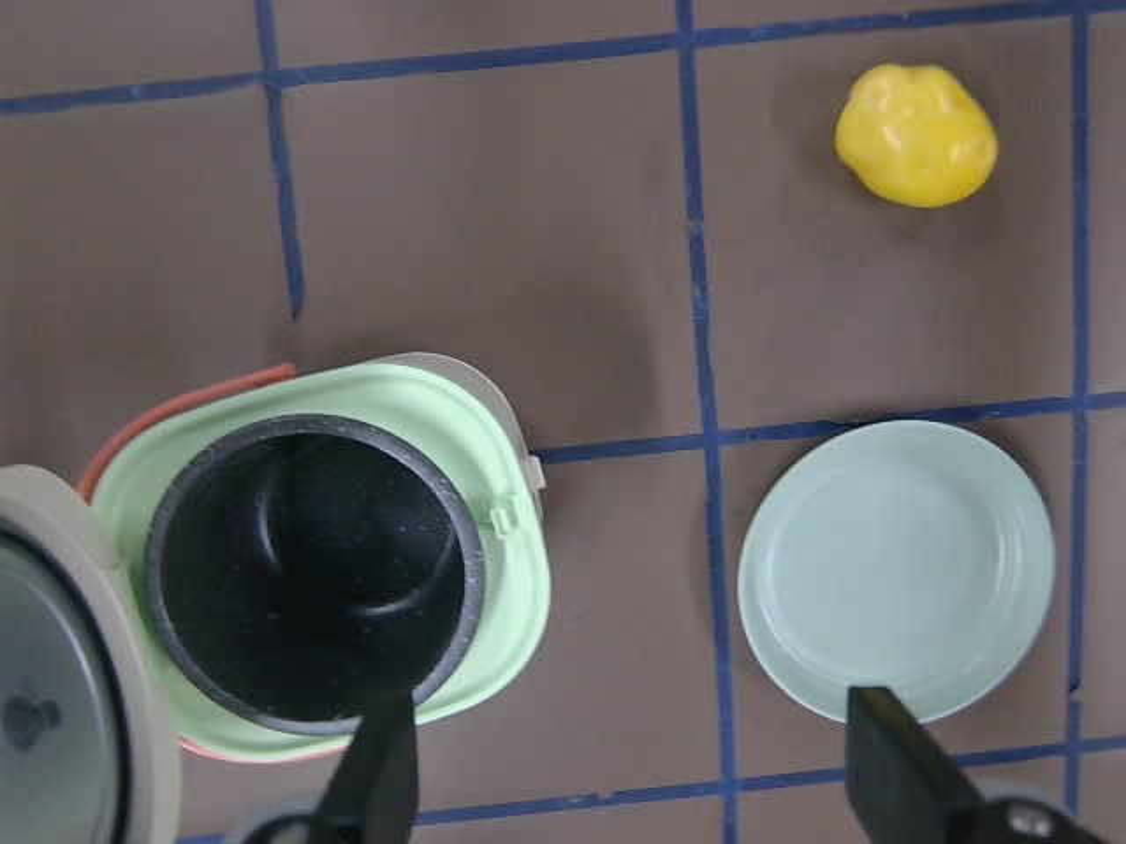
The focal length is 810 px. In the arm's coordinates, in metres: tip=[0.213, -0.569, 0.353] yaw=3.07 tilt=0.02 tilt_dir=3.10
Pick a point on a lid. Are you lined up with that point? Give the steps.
Lid: pixel (88, 737)
Going straight down, the gripper lands at: (574, 462)
Offset right in the picture ≈ -0.188 m
Offset up in the picture ≈ -0.069 m
Picture right, in the arm's axes = (cos(yaw), sin(yaw)) = (cos(3.07), sin(3.07)) = (-0.997, 0.072)
Picture up, in the arm's axes = (-sin(yaw), cos(yaw)) = (-0.072, -0.997)
Move = offset right · picture right + offset up · picture up = -0.188 · (-0.997, 0.072) + (-0.069) · (-0.072, -0.997) = (0.192, 0.055) m
New position = tip + move = (0.213, -0.569) + (0.192, 0.055) = (0.405, -0.514) m
Length of the move = √(0.192² + 0.055²) = 0.200 m
Lined up (within 0.02 m)? 0.200 ≥ 0.02, so no
